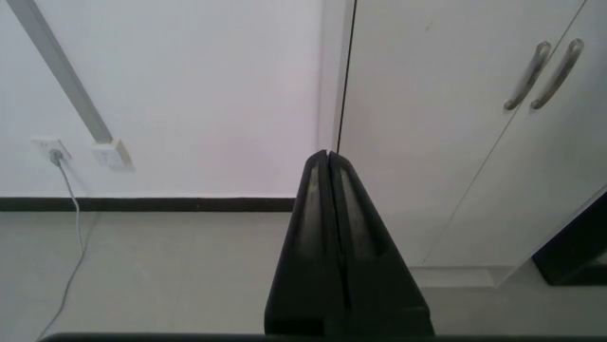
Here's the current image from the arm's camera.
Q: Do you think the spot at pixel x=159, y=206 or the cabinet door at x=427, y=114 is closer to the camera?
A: The cabinet door at x=427, y=114.
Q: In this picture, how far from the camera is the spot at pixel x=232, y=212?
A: 91.2 cm.
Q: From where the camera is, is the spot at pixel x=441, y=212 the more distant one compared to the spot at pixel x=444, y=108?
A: Yes.
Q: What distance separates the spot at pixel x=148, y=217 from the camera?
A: 89.5 cm.
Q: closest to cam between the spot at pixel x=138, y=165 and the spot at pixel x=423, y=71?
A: The spot at pixel x=423, y=71.
